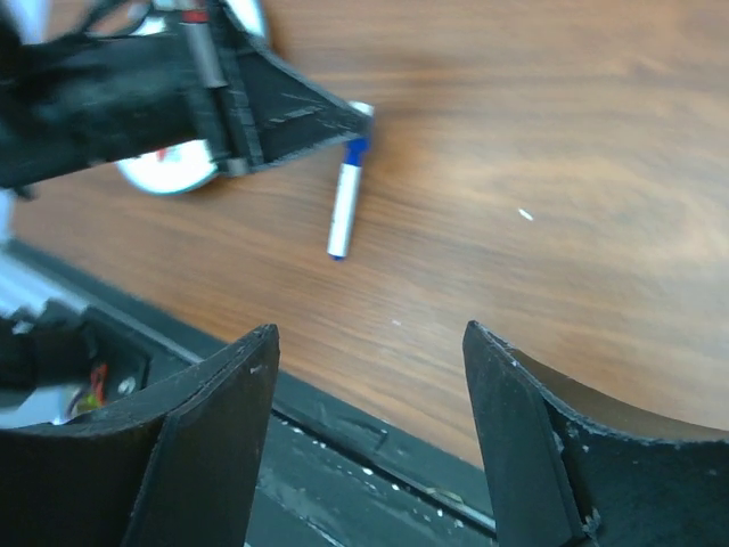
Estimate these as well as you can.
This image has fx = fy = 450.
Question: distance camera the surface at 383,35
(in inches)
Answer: 12.8 in

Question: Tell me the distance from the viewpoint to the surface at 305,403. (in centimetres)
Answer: 35.3 cm

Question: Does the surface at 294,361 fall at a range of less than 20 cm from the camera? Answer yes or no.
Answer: No

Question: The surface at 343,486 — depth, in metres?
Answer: 0.330 m

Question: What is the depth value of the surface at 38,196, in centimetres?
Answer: 56.6 cm

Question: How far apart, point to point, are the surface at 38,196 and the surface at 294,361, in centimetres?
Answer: 45.5 cm

